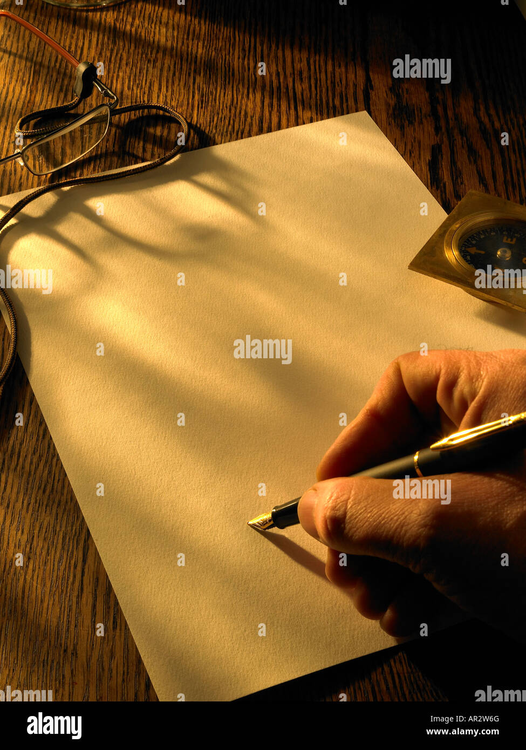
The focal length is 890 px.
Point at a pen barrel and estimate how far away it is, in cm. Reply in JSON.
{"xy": [429, 465], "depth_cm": 31.9}
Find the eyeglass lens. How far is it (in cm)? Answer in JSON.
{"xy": [67, 143], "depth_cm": 49.1}
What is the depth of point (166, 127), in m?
0.504
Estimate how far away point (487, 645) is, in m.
0.335
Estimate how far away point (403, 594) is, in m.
0.338
